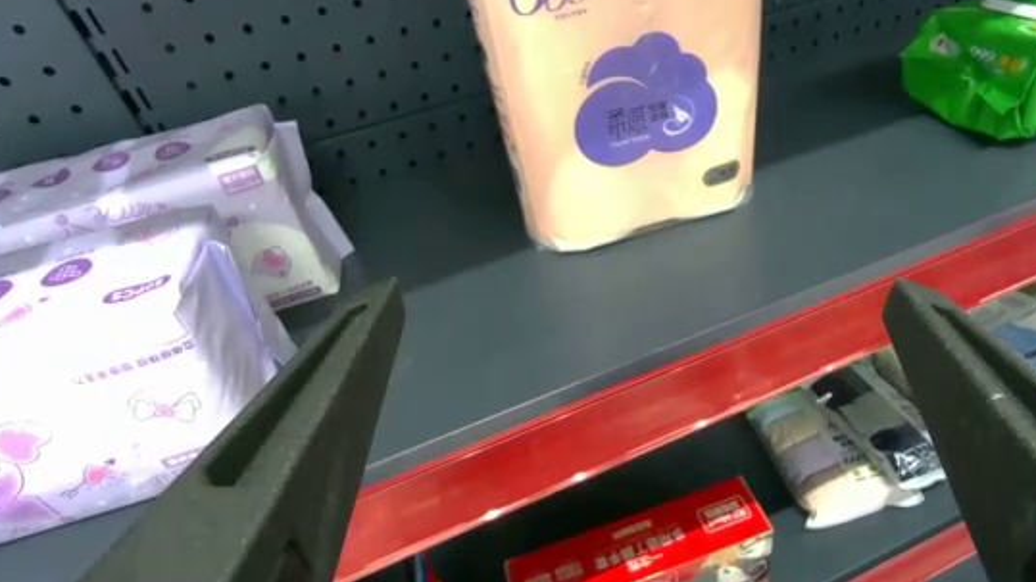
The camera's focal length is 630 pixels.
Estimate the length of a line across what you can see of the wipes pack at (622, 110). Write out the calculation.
Actual span ≈ 15.7 cm
Edge pixels: (498, 110), (754, 110)
Span in the image = 754 − 498 = 256 px
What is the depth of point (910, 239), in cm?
37.2
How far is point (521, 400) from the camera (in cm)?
31.9
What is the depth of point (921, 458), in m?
0.672
